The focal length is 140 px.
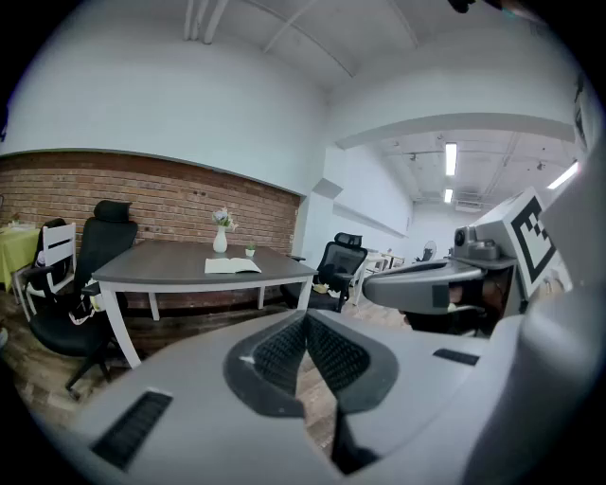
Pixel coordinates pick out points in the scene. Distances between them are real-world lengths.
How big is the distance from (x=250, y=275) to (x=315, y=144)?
1745mm

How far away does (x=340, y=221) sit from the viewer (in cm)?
244.9

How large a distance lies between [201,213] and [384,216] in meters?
3.658

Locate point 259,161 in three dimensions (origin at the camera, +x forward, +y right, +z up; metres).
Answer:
(1.265, -0.443, 0.787)

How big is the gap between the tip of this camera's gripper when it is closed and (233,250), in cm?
120.6

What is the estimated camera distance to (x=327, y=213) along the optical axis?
1884 mm

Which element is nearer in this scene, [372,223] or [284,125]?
[284,125]

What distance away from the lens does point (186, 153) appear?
84.9 centimetres

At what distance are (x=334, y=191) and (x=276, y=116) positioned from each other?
114.3 centimetres

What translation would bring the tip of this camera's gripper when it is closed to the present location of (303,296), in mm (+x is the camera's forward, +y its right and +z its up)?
(898, -19, -356)

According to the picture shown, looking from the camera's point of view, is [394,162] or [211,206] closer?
[211,206]

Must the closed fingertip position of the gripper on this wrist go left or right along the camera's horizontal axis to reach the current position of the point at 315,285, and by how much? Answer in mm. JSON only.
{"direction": "right", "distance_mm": 104}

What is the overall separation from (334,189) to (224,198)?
4.225 feet

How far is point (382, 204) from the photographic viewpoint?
121.10 inches

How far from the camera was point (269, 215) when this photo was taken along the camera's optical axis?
5.191 ft

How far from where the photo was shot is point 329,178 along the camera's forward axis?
5.179 feet

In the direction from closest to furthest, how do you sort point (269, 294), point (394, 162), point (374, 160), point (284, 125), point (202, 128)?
point (202, 128) < point (284, 125) < point (269, 294) < point (374, 160) < point (394, 162)

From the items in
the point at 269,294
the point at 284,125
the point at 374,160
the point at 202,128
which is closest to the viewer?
the point at 202,128

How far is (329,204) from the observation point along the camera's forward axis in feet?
6.160

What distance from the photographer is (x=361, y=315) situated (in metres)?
1.826

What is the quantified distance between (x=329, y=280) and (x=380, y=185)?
2679 millimetres

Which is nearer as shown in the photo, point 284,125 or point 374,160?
point 284,125

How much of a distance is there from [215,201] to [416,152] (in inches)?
152.09

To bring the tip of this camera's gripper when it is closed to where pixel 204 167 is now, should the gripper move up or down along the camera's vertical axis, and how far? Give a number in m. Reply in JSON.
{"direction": "up", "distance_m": 0.710}

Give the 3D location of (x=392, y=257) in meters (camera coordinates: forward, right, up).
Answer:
(3.798, 2.566, -0.466)

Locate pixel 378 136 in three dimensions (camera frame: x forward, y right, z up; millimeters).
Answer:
(1273, 812, 1160)

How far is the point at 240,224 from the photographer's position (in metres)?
1.389
